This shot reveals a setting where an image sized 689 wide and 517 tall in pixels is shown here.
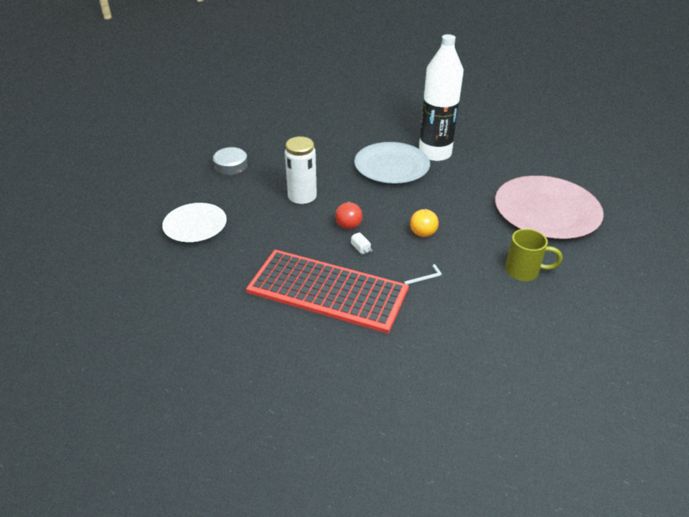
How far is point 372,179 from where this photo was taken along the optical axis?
5.075ft

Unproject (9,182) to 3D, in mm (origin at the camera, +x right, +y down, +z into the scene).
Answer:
(-837, -191, 1529)

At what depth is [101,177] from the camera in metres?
1.546

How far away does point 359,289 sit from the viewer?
4.011 ft

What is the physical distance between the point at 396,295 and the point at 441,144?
54.3 cm

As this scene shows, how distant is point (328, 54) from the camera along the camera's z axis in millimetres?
2121

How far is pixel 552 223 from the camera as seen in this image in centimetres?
140.7

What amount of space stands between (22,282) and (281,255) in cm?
53.3

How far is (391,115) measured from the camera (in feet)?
5.884

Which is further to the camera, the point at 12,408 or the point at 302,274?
the point at 302,274

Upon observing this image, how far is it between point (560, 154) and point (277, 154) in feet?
2.488

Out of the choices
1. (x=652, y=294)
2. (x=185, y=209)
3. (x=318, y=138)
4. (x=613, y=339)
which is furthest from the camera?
(x=318, y=138)

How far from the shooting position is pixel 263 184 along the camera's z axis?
60.05 inches

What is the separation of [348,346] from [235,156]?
0.665m

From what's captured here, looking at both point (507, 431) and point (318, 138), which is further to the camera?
point (318, 138)

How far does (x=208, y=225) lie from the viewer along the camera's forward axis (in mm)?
1397

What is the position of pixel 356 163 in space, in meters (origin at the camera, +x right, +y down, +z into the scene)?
(0.030, -0.244, 1.569)

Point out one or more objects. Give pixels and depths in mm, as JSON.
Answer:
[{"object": "mug", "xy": [529, 259], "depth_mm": 1230}]
